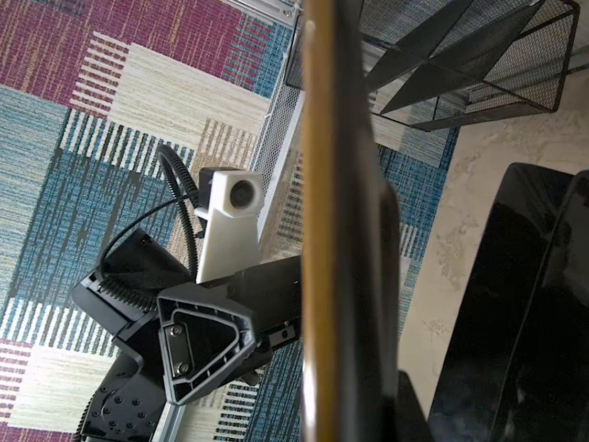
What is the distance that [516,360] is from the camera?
0.558ft

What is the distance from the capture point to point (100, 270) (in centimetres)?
32.2

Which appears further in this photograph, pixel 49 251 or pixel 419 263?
pixel 419 263

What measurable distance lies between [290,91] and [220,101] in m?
0.140

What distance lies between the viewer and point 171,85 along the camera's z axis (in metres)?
0.718

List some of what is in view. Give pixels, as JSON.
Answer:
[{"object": "plate", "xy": [330, 209]}]

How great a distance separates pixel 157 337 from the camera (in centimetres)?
34.4

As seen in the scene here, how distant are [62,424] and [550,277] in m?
0.881

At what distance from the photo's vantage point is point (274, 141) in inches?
28.24

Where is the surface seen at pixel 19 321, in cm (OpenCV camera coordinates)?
(-46.8, 15.9, 74.8)

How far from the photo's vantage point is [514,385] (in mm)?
171

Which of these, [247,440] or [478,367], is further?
[247,440]

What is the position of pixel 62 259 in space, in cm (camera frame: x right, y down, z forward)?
(-40.2, 6.0, 74.1)

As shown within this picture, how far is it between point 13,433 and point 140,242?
656 millimetres

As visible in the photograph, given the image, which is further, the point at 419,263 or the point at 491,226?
the point at 419,263

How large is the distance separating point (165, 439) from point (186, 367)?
2.154 ft

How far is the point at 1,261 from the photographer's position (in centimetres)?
73.2

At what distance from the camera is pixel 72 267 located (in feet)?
2.443
